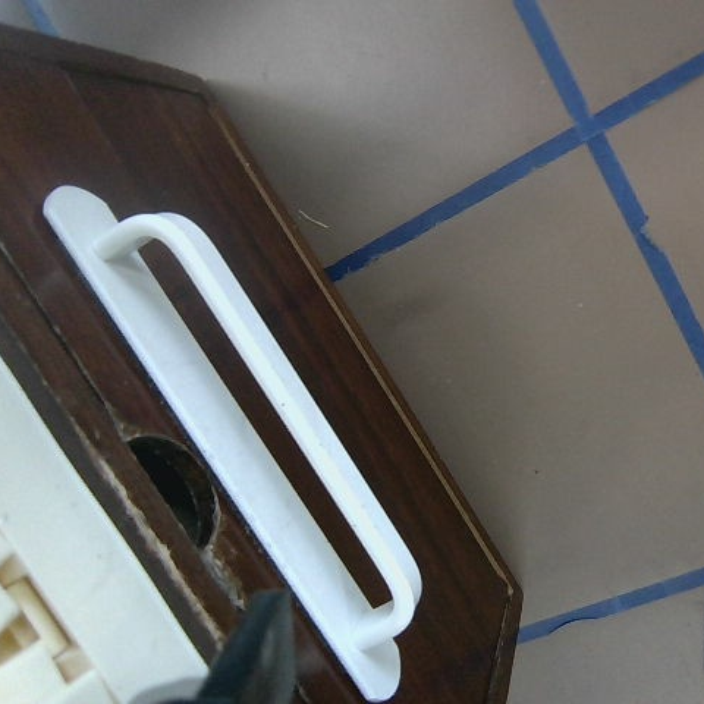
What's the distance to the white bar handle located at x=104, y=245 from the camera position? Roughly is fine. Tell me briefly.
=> About 221 mm from the camera.
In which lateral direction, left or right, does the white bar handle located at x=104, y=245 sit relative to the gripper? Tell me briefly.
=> Should be left.
